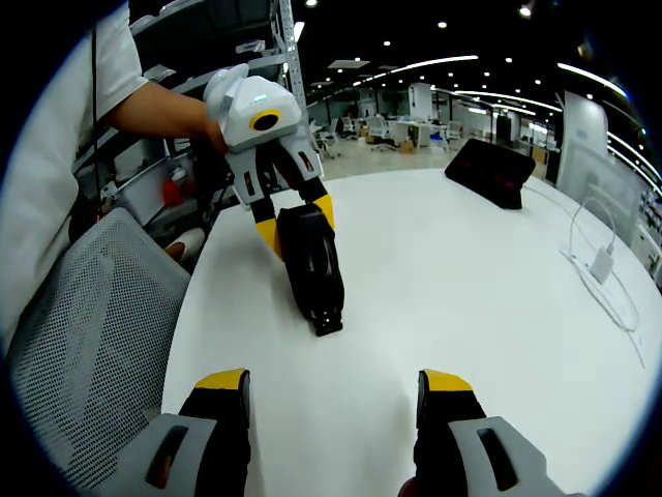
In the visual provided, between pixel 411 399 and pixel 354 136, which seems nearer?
pixel 411 399

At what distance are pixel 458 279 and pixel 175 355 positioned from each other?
314 millimetres

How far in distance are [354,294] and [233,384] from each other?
0.492 ft

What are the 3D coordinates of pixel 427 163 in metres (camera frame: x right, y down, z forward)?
(1.432, -1.544, 2.894)

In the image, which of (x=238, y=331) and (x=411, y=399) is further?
(x=238, y=331)

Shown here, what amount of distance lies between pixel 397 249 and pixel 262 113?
0.213 m

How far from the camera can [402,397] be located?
5.13 inches

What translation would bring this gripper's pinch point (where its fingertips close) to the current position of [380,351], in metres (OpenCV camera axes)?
(0.033, 0.009, 0.038)

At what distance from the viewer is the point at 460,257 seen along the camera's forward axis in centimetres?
23.8

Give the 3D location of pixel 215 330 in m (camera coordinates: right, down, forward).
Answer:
(-0.122, 0.069, 0.194)

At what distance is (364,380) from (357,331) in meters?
0.046

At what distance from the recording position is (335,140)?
14.689ft

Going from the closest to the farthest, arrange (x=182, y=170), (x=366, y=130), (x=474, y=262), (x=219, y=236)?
(x=474, y=262) < (x=219, y=236) < (x=182, y=170) < (x=366, y=130)

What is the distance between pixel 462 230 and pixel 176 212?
3.884ft

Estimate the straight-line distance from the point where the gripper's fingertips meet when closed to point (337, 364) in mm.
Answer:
37

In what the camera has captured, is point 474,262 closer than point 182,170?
Yes

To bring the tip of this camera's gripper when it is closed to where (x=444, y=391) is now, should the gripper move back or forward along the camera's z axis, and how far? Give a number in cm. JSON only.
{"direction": "back", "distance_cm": 5.1}

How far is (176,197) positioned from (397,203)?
112.2 cm

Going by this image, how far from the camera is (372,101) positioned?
4378 millimetres

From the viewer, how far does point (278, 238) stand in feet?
0.677

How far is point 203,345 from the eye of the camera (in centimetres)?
18.0

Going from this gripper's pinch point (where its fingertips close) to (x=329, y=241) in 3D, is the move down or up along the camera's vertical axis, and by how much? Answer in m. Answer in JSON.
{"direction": "up", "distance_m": 0.080}

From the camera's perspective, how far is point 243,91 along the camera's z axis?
0.135 m

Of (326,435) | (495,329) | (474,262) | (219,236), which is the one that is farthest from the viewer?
(219,236)

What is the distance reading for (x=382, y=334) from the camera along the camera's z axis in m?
0.175

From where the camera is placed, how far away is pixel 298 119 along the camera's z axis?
0.166 meters

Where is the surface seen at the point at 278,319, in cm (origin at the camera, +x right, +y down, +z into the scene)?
(-5.3, 5.3, 20.0)
